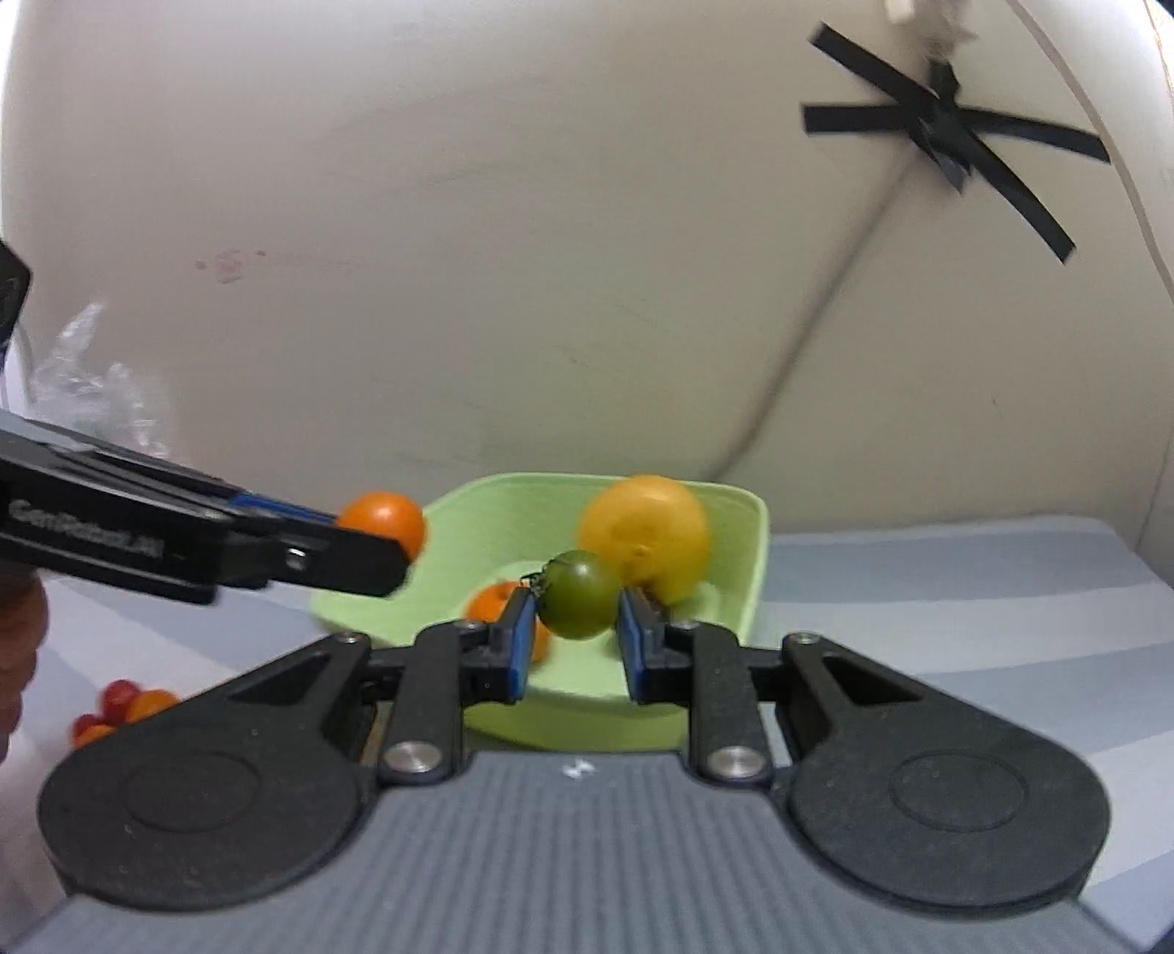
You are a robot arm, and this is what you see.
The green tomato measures 2.1 cm across.
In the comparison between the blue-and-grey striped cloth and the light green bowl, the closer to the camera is the blue-and-grey striped cloth.
